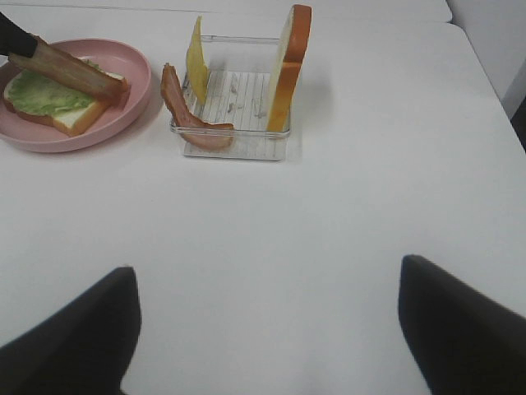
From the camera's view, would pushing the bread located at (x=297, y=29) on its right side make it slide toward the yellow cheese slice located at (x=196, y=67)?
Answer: Yes
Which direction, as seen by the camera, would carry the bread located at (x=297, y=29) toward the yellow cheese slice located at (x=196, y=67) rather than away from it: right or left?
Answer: Left
